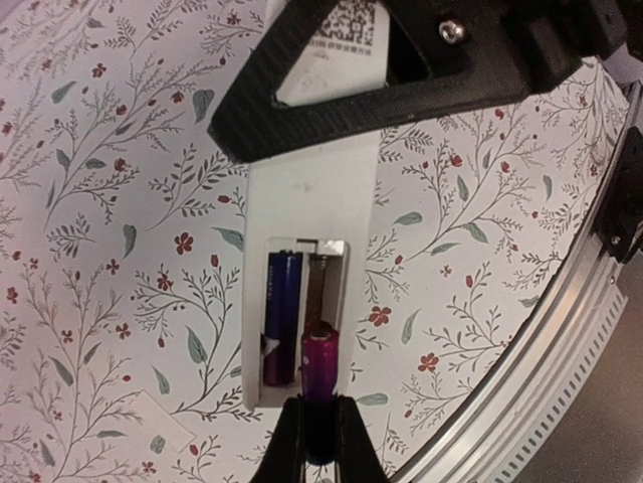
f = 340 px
Which is nearer to the camera, would you say: the remote control located at (312, 196) or point (549, 321)?
the remote control located at (312, 196)

Could you estimate how far the blue-violet battery located at (282, 307) is from the camera? Give it in cm.
approximately 9.7 cm

Depth to point (423, 328), please. Give it in cm.
approximately 27.4 cm

Which lies at the greater depth: the magenta battery located at (319, 365) or point (64, 315)?
point (64, 315)

Between the blue-violet battery located at (282, 307) and the magenta battery located at (319, 365), how far is it? Give it in cm.
approximately 2.0 cm

